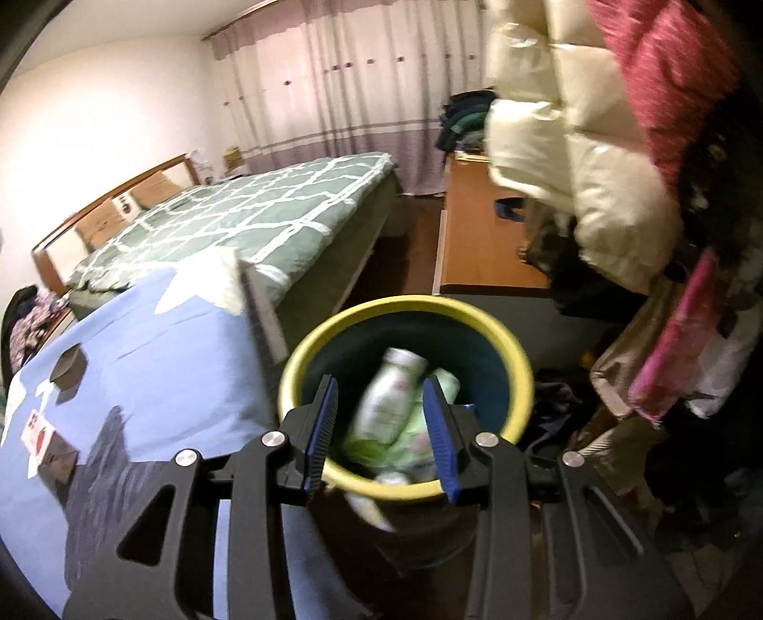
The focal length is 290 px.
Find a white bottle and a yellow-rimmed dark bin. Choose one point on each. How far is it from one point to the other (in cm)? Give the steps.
White bottle: pixel (382, 414), depth ≈ 33.9 cm
Yellow-rimmed dark bin: pixel (459, 338), depth ≈ 34.5 cm
Difference in the image plane ≈ 13.0 cm
Depth difference = 34.5 − 33.9 = 0.6 cm
Distance = √(difference in the image plane² + depth difference²) = √(13.0² + 0.6²) = 13.0 cm
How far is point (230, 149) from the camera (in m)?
2.829
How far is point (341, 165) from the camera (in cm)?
174.3
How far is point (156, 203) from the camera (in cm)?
193.4
